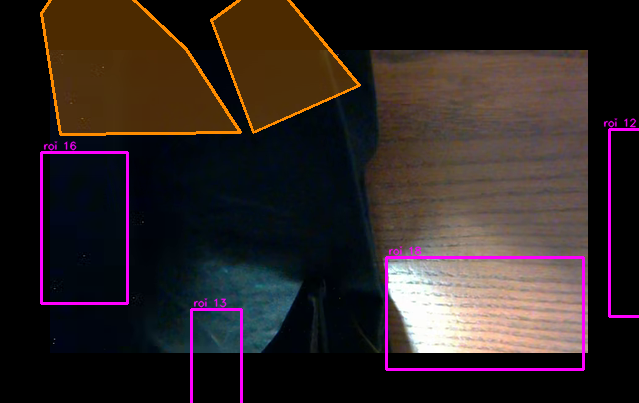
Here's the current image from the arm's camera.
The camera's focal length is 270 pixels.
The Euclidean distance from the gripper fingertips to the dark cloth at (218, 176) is 2 inches.
